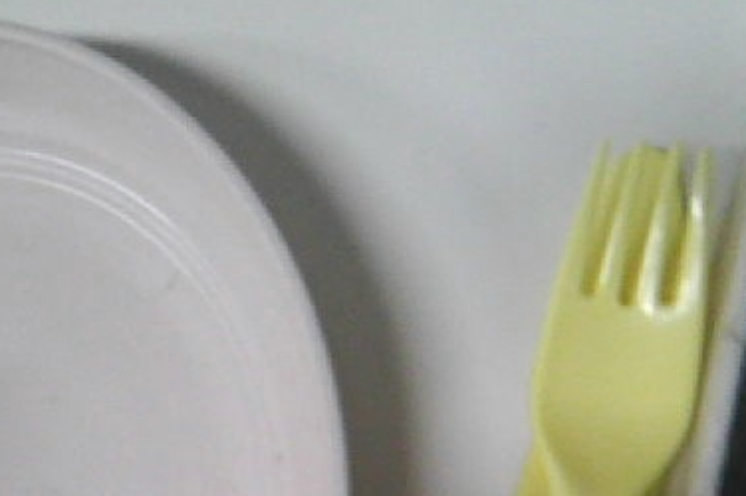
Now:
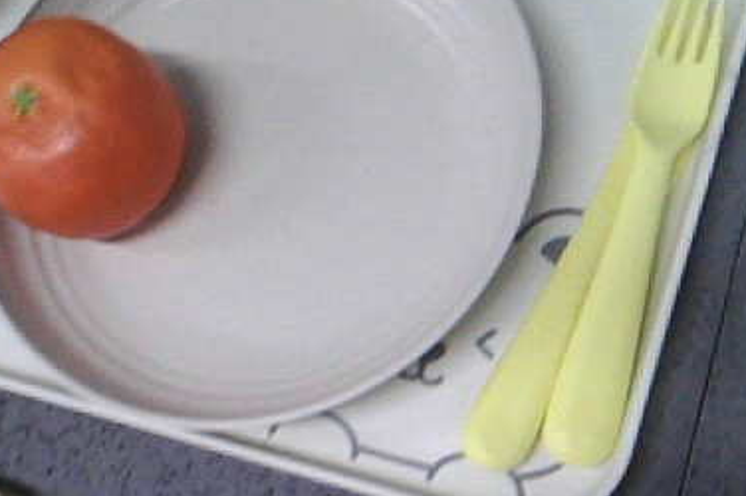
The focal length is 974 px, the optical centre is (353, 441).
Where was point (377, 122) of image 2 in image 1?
[104, 438]
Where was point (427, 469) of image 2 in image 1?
out of view
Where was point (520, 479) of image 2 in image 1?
out of view
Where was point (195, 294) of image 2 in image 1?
out of view
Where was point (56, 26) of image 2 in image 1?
out of view
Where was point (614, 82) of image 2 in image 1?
[508, 342]
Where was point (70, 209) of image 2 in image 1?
out of view
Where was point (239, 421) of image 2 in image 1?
out of view
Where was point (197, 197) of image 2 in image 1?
out of view
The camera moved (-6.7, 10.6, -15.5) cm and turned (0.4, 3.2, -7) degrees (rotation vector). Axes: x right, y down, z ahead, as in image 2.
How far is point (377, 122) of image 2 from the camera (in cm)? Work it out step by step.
Match in image 1: (104, 438)
Lens distortion: small
Without the rotation = (104, 438) rotated by (-0.4, -3.2, 7) degrees = (47, 411)
Parallax in x = 47 − 377 = -330 px
Pixels from centre = 47 − 353 = -306 px
Depth = (focal length × move right − pixels from centre × move ahead) ÷ parallax = (974 × (-6.7) − (-306) × (-15.5)) ÷ (-330) = (-6525.8 − 4743) ÷ (-330) = -11268.8 ÷ (-330) = 34.1 cm
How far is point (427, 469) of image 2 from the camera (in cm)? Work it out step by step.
Match in image 1: out of view, so can't triangulate
Depth ≈ 31.3 cm
